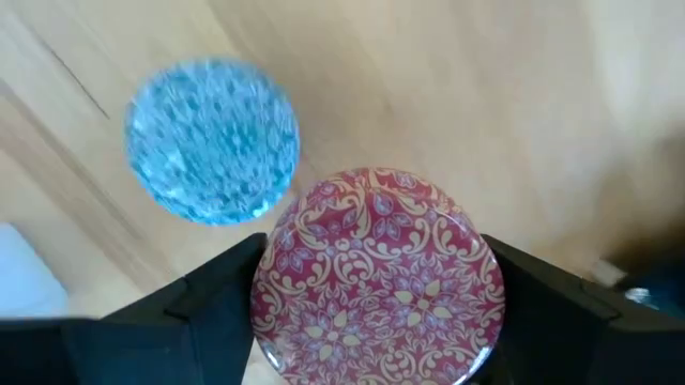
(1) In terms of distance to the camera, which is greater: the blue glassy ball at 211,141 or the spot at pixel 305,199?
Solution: blue glassy ball at 211,141
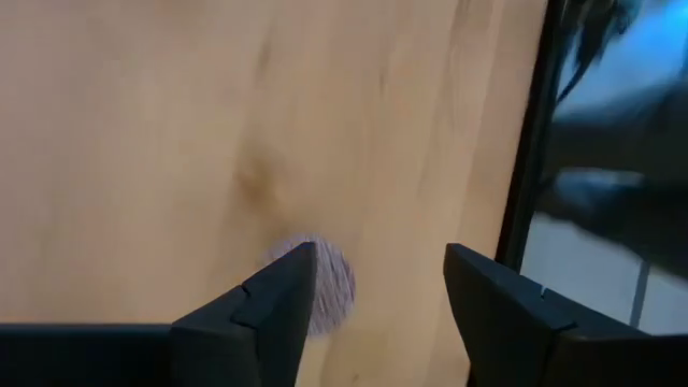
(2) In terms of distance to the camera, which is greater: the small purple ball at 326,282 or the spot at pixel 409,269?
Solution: spot at pixel 409,269
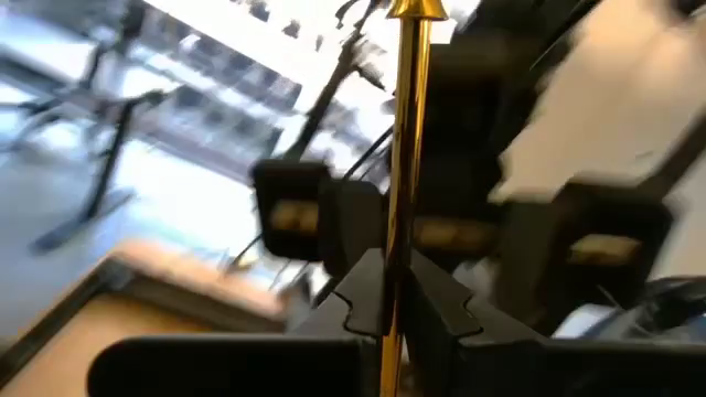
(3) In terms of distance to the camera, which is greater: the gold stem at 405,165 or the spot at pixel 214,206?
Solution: spot at pixel 214,206
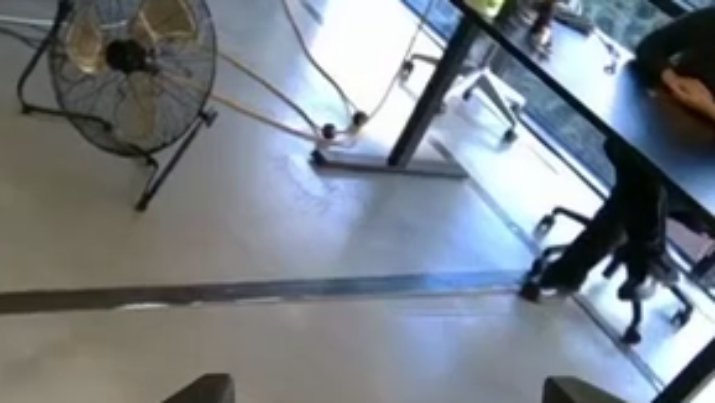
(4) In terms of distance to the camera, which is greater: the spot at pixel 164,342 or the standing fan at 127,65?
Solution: standing fan at 127,65
